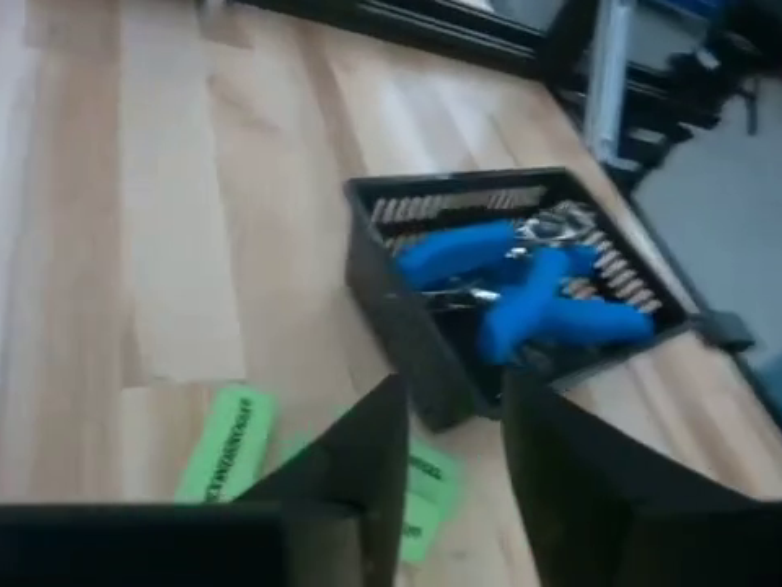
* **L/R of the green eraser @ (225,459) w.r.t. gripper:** Left.
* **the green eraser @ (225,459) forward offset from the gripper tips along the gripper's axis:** 5.1 centimeters.
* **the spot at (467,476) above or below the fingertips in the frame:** Below.
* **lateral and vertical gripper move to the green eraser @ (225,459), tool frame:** 7.3 centimeters left and 5.6 centimeters down.
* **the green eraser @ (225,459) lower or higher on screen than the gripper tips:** Lower.
